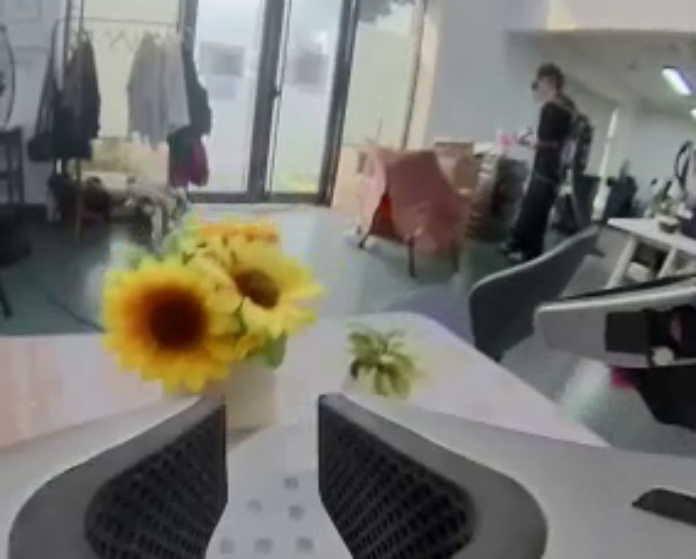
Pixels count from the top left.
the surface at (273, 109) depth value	10.2 ft
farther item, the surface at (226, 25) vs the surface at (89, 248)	the surface at (226, 25)
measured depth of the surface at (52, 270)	5.4 ft
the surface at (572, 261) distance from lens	2.9 ft
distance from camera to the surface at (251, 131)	10.1 ft
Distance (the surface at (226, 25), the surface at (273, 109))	2.8 ft
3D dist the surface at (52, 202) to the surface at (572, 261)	9.8 ft
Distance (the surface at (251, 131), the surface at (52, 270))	6.9 ft
